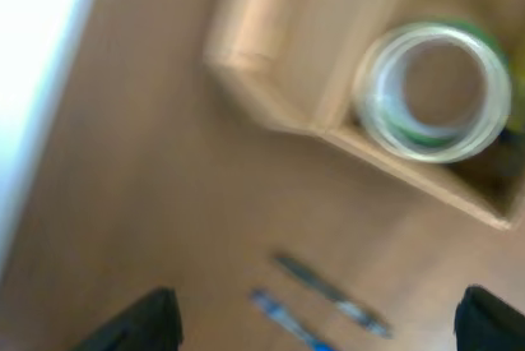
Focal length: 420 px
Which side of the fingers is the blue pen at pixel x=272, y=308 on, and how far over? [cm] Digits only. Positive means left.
5.9
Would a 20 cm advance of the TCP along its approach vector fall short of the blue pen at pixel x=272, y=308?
Yep
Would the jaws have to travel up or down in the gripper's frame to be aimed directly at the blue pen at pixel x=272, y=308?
down
